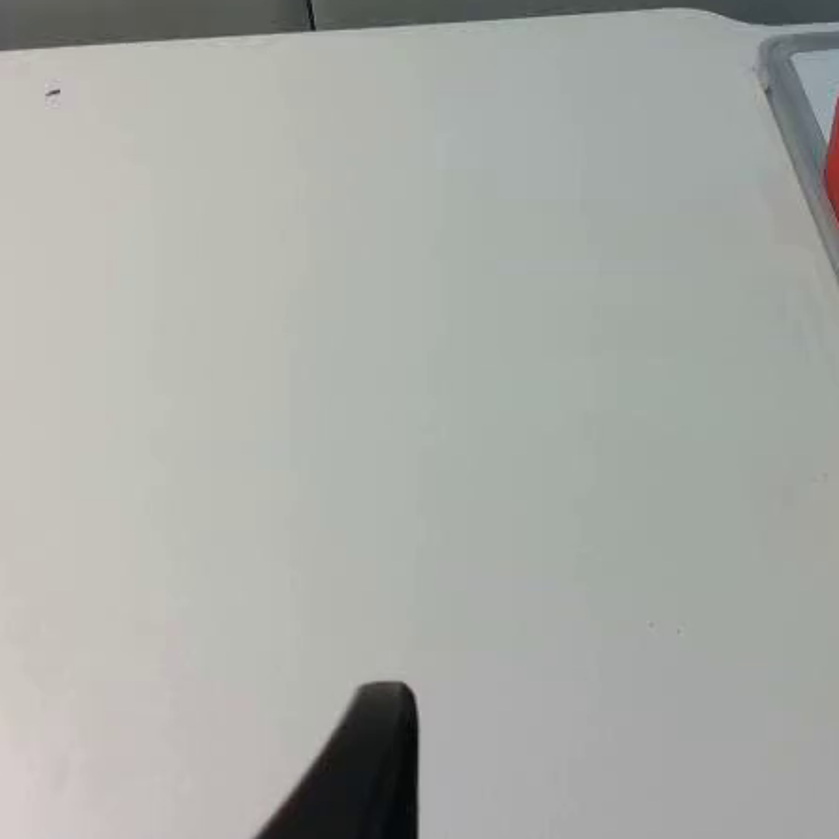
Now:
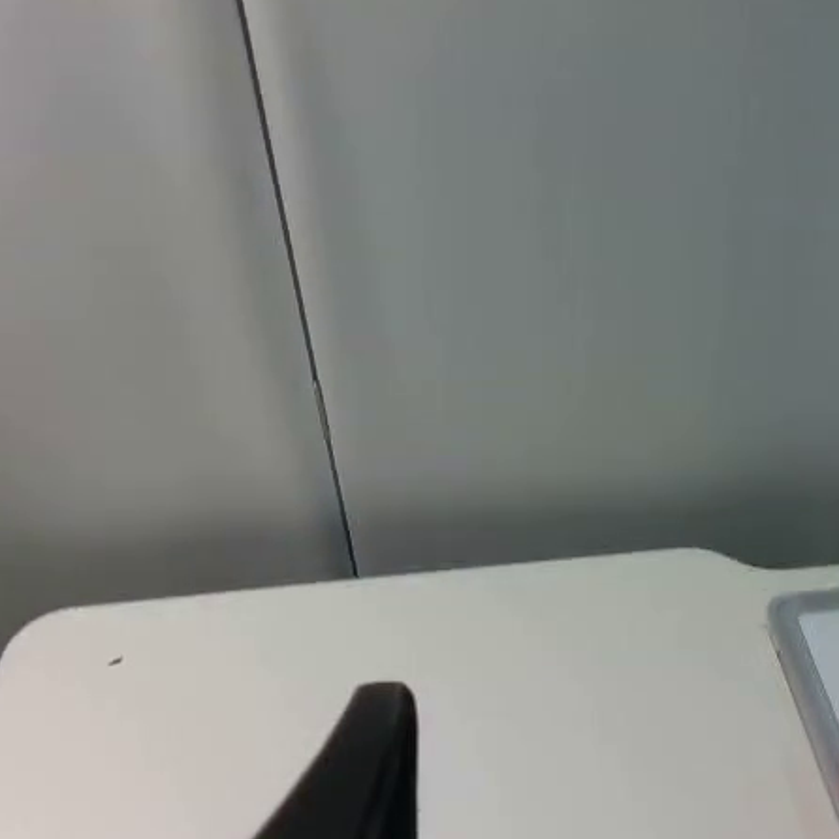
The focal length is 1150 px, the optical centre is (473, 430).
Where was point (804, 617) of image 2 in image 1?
[797, 57]
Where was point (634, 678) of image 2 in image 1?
[611, 109]
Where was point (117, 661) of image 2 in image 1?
[55, 92]
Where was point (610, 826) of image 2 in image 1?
[576, 222]
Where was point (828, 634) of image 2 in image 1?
[823, 70]
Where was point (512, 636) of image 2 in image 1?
[482, 78]
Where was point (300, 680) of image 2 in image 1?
[252, 112]
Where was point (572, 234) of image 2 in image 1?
out of view
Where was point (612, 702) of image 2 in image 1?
[585, 128]
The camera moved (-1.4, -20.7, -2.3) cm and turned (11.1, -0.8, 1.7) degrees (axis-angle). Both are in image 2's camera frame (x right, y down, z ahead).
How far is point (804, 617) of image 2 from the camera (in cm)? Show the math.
Match in image 1: (797, 57)
Lens distortion: small
Without the rotation = (797, 57) rotated by (-11.1, 0.8, -1.7) degrees = (793, 281)
Disparity in y = 281 − 617 = -336 px
Pixels from centre = 281 − 430 = -149 px
Depth = (focal length × move down − pixels from centre × move ahead) / disparity = (1150 × (-20.7) − (-149) × (-2.3)) / (-336) = (-23805 − 342.7) / (-336) = -24147.7 / (-336) = 71.9 cm
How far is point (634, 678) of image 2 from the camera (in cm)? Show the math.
Match in image 1: (611, 109)
Lens distortion: small
Without the rotation = (611, 109) rotated by (-11.1, 0.8, -1.7) degrees = (616, 335)
Disparity in y = 335 − 678 = -343 px
Pixels from centre = 335 − 430 = -95 px
Depth = (focal length × move down − pixels from centre × move ahead) / disparity = (1150 × (-20.7) − (-95) × (-2.3)) / (-343) = (-23805 − 218.5) / (-343) = -24023.5 / (-343) = 70.0 cm
